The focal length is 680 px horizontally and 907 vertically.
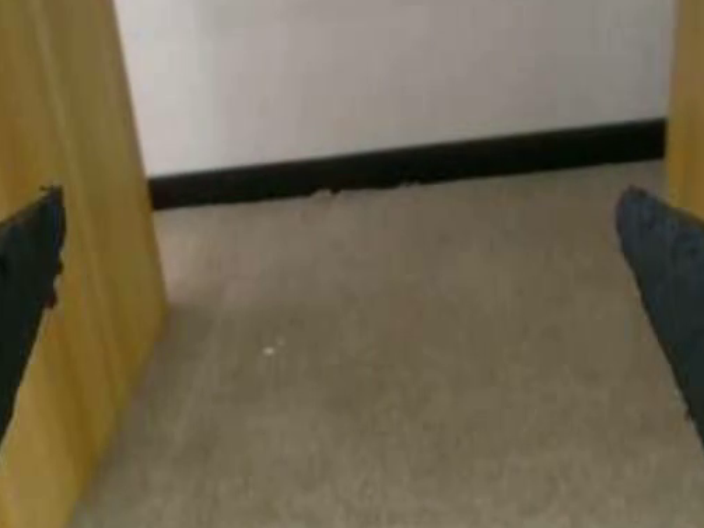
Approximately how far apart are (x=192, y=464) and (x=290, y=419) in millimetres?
107

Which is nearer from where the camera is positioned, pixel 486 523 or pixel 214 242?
pixel 486 523

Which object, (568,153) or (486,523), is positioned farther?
(568,153)

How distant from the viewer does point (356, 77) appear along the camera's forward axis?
3.482ft

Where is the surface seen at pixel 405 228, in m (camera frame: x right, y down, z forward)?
(0.076, -0.038, 1.001)

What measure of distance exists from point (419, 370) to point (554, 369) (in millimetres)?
140

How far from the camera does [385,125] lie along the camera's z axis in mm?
1082

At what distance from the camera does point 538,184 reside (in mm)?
1049

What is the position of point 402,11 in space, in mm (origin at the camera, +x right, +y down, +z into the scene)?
(75, -283, 1023)

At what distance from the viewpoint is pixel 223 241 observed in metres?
1.046

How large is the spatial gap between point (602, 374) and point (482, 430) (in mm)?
137

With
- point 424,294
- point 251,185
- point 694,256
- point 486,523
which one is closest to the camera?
point 694,256

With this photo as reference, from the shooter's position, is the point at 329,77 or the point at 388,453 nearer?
the point at 388,453

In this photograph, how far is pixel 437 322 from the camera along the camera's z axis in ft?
2.689

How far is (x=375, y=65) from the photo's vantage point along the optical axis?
105.2cm

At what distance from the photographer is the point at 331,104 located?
42.56 inches

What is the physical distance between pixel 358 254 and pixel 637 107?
447 mm

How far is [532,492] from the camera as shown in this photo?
0.616 meters

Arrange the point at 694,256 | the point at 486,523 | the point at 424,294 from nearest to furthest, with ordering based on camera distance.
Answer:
the point at 694,256
the point at 486,523
the point at 424,294

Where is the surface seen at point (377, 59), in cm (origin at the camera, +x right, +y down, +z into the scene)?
(3.8, -23.6, 105.0)

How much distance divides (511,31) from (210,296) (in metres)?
0.525

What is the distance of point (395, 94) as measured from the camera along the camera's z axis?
3.490 feet

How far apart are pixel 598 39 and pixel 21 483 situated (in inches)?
34.07
